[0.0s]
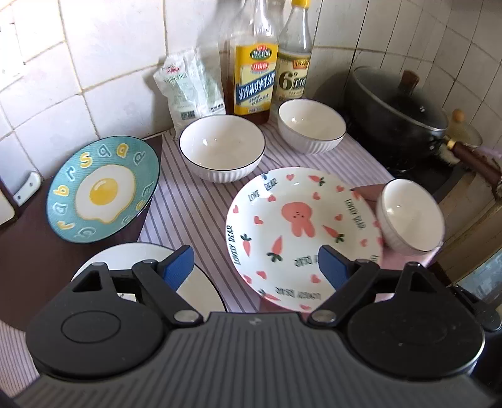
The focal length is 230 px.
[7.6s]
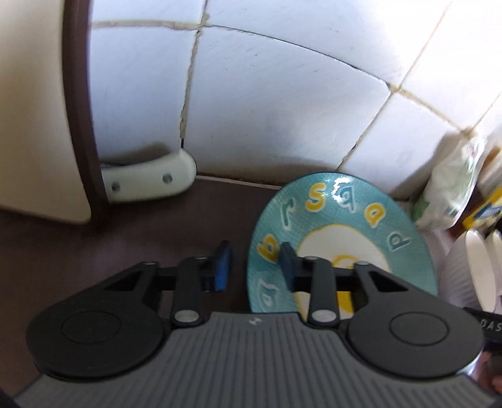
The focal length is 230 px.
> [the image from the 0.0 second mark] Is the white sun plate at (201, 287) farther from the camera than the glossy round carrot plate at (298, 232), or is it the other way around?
The glossy round carrot plate.
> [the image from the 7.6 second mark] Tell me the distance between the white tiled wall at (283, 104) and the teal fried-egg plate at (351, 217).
Approximately 11.7 cm.
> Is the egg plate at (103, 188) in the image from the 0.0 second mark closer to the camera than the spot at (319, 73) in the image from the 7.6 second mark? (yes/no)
No.
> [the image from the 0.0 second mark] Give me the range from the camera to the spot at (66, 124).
Approximately 28.3 cm.
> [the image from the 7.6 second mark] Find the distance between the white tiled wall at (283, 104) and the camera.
Approximately 14.9 cm.
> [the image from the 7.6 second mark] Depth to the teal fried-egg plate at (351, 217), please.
Approximately 19.7 cm.
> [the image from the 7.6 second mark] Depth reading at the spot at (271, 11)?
Approximately 9.7 cm.
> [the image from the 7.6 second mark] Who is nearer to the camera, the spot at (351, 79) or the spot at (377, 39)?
The spot at (377, 39).
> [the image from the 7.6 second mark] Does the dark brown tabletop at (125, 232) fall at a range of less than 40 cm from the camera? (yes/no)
Yes.
